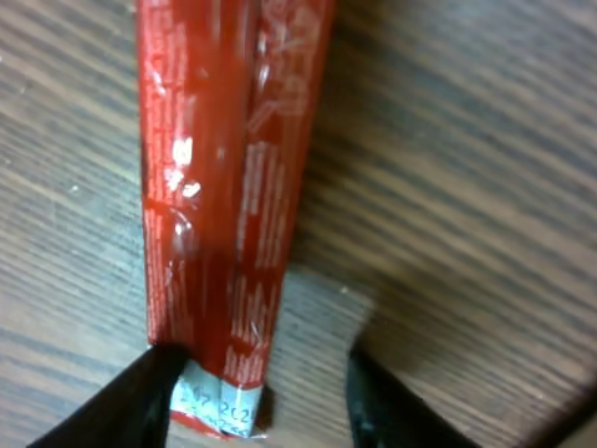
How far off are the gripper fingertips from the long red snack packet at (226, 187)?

~4.9 cm

